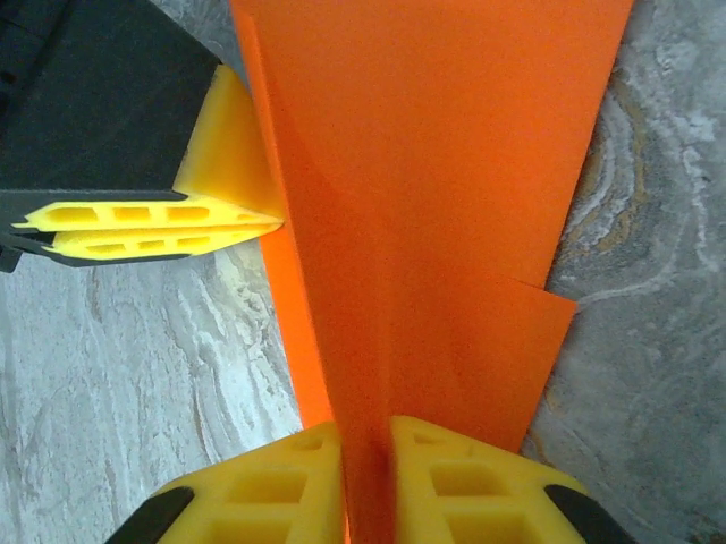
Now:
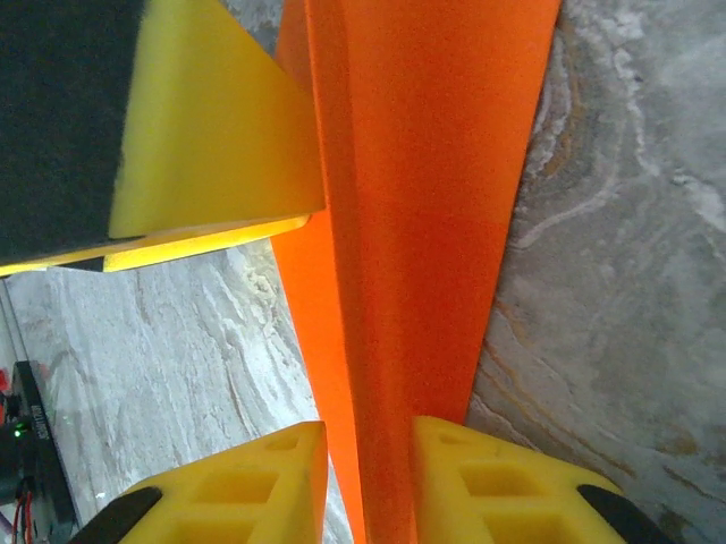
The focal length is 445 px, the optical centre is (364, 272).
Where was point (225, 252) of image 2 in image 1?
[213, 259]
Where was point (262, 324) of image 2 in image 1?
[248, 345]
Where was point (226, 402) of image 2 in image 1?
[186, 423]
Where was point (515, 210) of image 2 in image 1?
[560, 277]
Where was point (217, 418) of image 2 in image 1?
[171, 439]
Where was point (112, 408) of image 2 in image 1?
[30, 408]
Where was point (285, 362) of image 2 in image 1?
[270, 389]
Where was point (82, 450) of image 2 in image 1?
out of view
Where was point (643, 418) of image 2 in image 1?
[678, 508]
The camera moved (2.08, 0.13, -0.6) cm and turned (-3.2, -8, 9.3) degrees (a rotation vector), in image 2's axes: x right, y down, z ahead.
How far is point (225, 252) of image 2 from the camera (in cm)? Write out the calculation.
In image 1: (213, 259)
Lens distortion: small
Without the rotation = (213, 259) rotated by (3.2, 8, -9.3) degrees = (277, 254)
Disparity in x = 277 − 225 = 52 px
Pixels from centre = 277 − 364 = -87 px
Depth = (focal length × move right − pixels from centre × move ahead) ÷ disparity = (445 × 2.08 − (-87) × (-0.6)) ÷ 52 = (925.6 − 52.2) ÷ 52 = 873.4 ÷ 52 = 16.8 cm
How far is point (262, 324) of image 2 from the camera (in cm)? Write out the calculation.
In image 1: (248, 345)
Lens distortion: small
Without the rotation = (248, 345) rotated by (3.2, 8, -9.3) degrees = (324, 331)
Disparity in x = 324 − 262 = 62 px
Pixels from centre = 324 − 364 = -40 px
Depth = (focal length × move right − pixels from centre × move ahead) ÷ disparity = (445 × 2.08 − (-40) × (-0.6)) ÷ 62 = (925.6 − 24) ÷ 62 = 901.6 ÷ 62 = 14.5 cm
